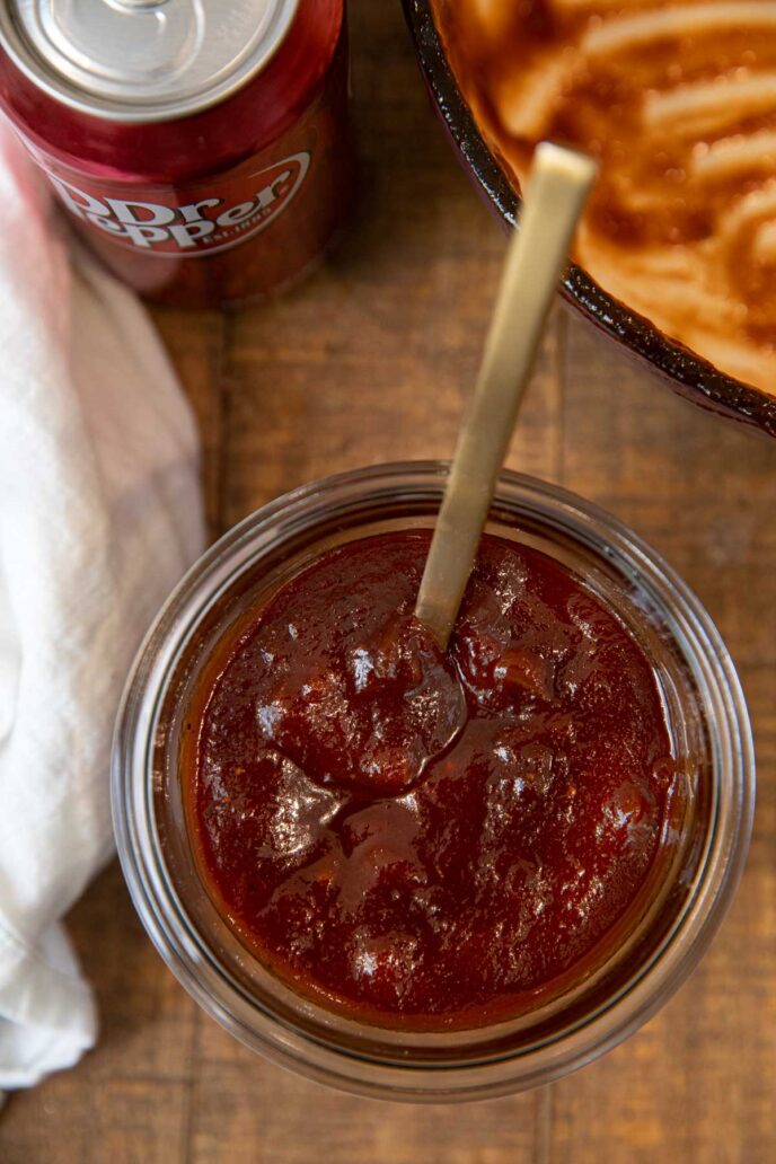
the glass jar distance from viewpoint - 33.5 centimeters
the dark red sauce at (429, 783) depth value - 31.9 centimeters
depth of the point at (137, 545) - 36.1 centimeters
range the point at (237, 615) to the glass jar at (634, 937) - 9.2 centimeters
